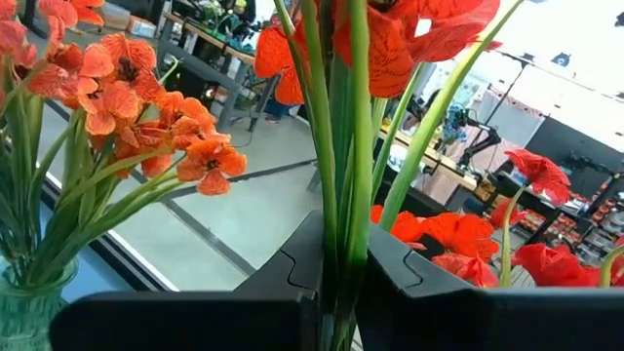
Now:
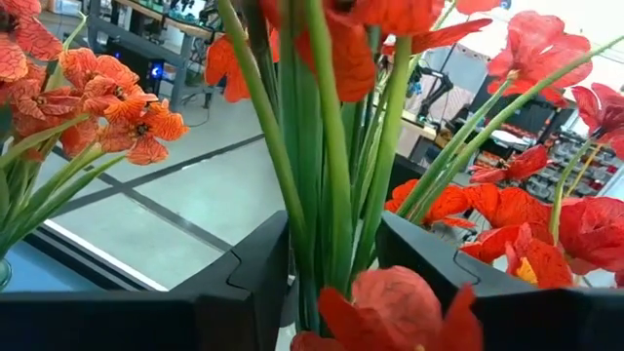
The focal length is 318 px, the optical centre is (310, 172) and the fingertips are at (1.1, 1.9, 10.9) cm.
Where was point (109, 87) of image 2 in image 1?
[194, 128]
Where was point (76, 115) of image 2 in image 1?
[161, 146]
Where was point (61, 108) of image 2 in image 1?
[152, 139]
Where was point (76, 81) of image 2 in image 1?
[166, 118]
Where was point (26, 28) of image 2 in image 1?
[143, 79]
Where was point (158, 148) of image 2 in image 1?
[223, 182]
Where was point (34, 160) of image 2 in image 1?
[119, 177]
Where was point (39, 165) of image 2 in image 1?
[120, 181]
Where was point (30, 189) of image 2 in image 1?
[110, 200]
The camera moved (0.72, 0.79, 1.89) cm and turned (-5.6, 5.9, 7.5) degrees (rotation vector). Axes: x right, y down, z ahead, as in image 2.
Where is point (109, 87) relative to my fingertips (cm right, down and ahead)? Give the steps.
Match in image 1: (194, 128)
Lens distortion: small
Without the rotation = (194, 128) rotated by (5.6, -5.9, -7.5) degrees = (146, 112)
Disparity in x = 146 - 109 = 37 px
Pixels from centre = 146 - 310 = -164 px
Depth = (focal length × move right - pixels from centre × move ahead) / disparity = (318 × 0.72 - (-164) × 1.89) / 37 = (228.96 - (-309.96)) / 37 = 538.92 / 37 = 14.6 cm
Right of the camera = (x - centre x) × depth / focal length = (109 - 310) × 14.6 / 318 = -9.2 cm
Down from the camera = (y - centre y) × depth / focal length = (87 - 172) × 14.6 / 318 = -3.9 cm
From the fingertips = (right, down, depth) - fingertips = (-9.2, -3.9, 14.6) - (1.1, 1.9, 10.9) = (-10.3, -5.8, 3.7) cm
Would the fingertips close on that exact spot? no
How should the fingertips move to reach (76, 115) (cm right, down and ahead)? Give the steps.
Match in image 1: (161, 146)
Lens distortion: small
Without the rotation = (161, 146) rotated by (5.6, -5.9, -7.5) degrees = (113, 135)
Disparity in x = 113 - 76 = 37 px
Pixels from centre = 113 - 310 = -197 px
Depth = (focal length × move right - pixels from centre × move ahead) / disparity = (318 × 0.72 - (-197) × 1.89) / 37 = (228.96 - (-372.33)) / 37 = 601.29 / 37 = 16.3 cm
Right of the camera ≈ -12.2 cm
Down from the camera ≈ -2.9 cm
From the fingertips = (right, down, depth) - fingertips = (-12.2, -2.9, 16.3) - (1.1, 1.9, 10.9) = (-13.3, -4.8, 5.4) cm
Would the fingertips close on that exact spot? no
